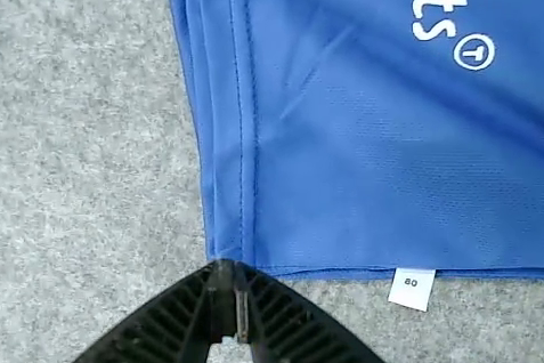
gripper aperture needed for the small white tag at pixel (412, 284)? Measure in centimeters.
Approximately 1.5 cm.
